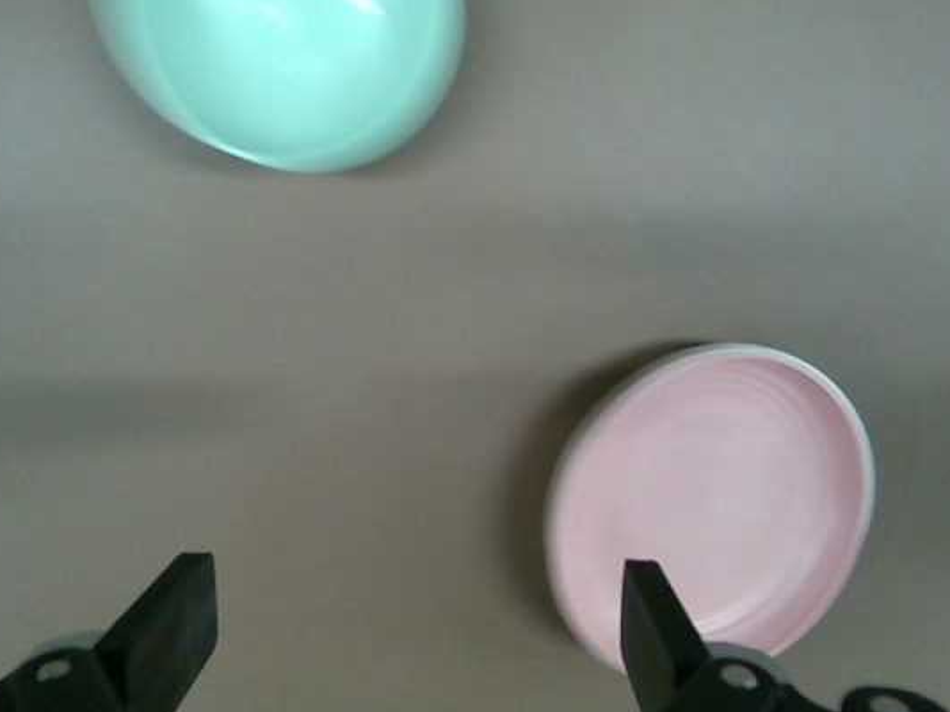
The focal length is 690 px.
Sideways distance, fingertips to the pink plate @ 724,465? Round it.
right by 16 centimeters
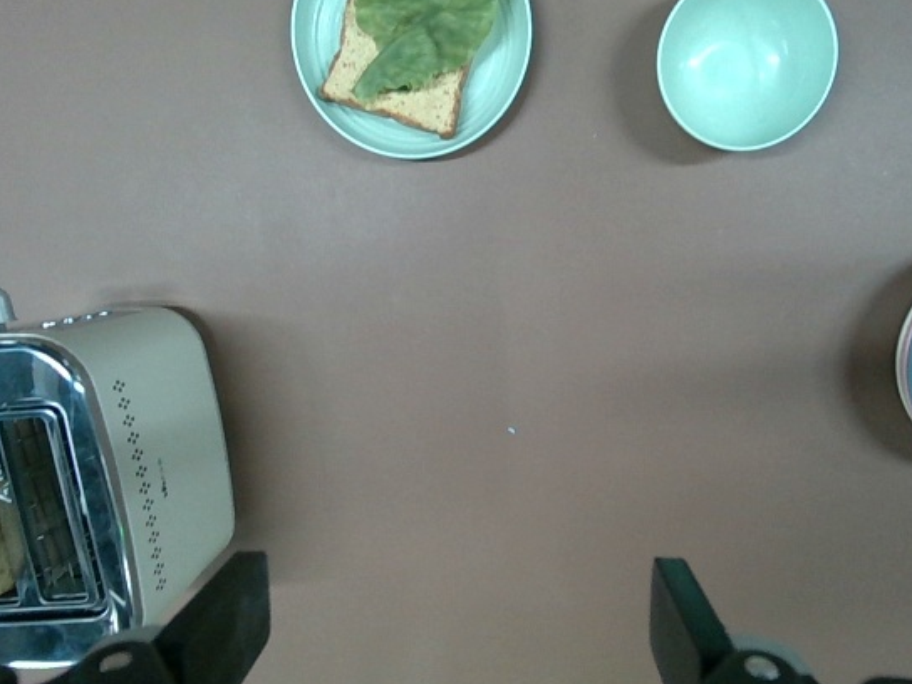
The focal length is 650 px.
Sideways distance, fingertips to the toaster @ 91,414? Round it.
left by 27 centimeters
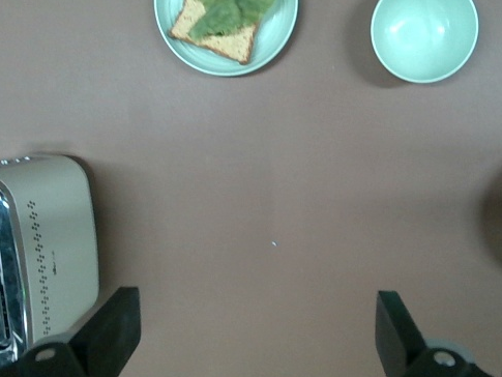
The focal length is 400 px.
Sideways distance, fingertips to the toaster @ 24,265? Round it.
left by 29 centimeters
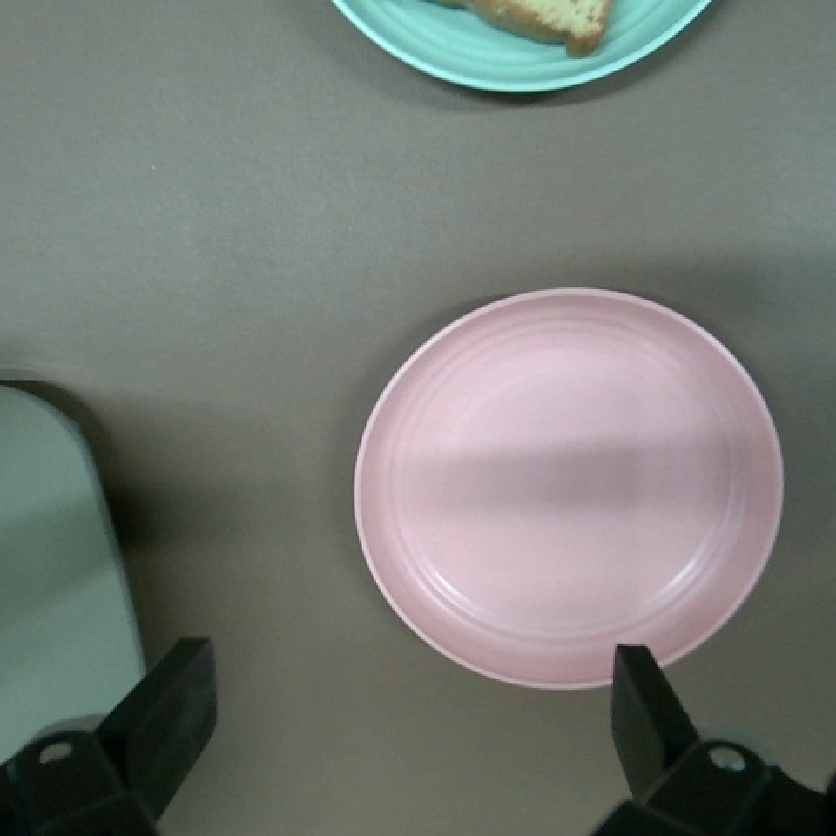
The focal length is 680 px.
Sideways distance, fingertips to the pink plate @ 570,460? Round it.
right by 7 centimeters
